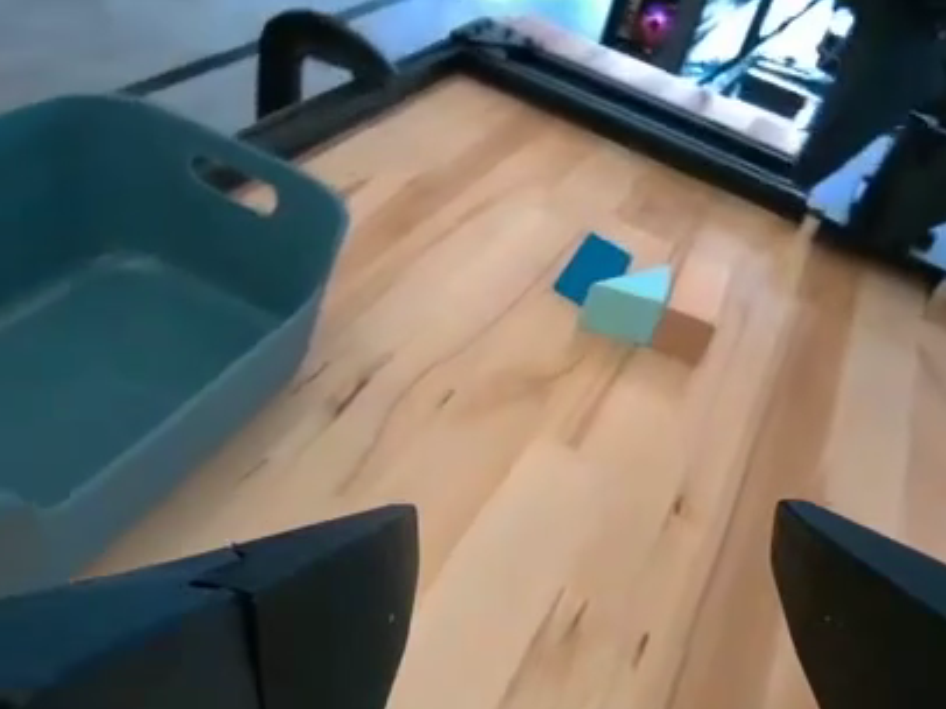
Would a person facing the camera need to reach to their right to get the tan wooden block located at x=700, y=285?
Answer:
no
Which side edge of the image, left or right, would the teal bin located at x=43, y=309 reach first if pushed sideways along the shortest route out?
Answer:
left
